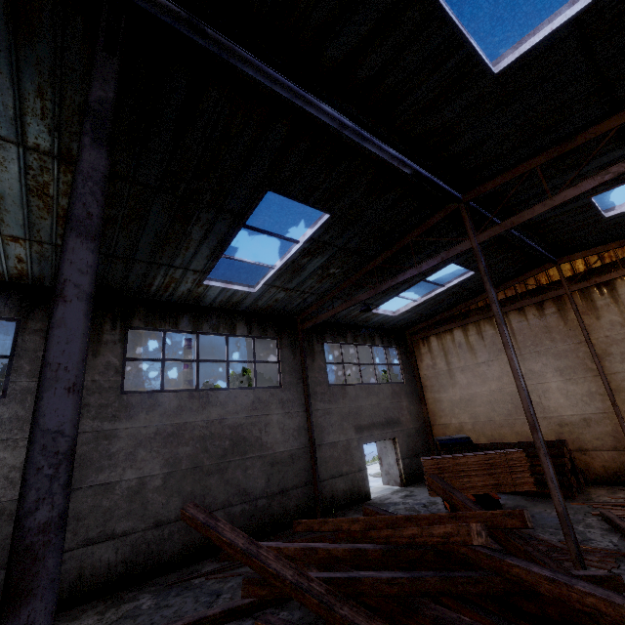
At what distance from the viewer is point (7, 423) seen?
7.54 meters

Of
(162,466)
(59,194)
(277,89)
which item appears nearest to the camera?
(277,89)

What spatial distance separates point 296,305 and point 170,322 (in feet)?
15.8

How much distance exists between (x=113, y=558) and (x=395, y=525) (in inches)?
284

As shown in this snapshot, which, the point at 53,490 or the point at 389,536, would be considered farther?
the point at 389,536

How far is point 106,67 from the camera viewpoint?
10.4 feet

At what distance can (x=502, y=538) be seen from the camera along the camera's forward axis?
16.4 feet

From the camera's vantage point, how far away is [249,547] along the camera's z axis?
4.59m

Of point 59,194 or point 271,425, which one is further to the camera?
point 271,425

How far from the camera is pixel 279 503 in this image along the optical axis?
10898 mm

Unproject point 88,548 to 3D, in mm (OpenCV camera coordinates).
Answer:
(-5511, 5799, 7684)

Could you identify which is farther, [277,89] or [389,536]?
[389,536]

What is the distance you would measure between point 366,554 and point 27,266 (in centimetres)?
1024

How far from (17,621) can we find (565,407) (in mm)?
16258

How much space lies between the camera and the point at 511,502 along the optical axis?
10.9m

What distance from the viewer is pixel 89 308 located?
2.39 meters

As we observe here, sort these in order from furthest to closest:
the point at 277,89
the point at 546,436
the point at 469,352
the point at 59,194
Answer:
the point at 469,352 > the point at 546,436 > the point at 59,194 > the point at 277,89

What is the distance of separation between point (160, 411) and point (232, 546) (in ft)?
19.9

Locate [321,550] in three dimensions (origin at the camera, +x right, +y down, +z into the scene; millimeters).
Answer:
(169, 4331, 5691)

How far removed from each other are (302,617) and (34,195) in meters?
9.68

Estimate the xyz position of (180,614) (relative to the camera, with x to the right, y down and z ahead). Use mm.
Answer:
(-2732, 6241, 6453)

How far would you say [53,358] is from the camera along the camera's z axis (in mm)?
2160

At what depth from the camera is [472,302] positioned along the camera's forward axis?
52.2 ft
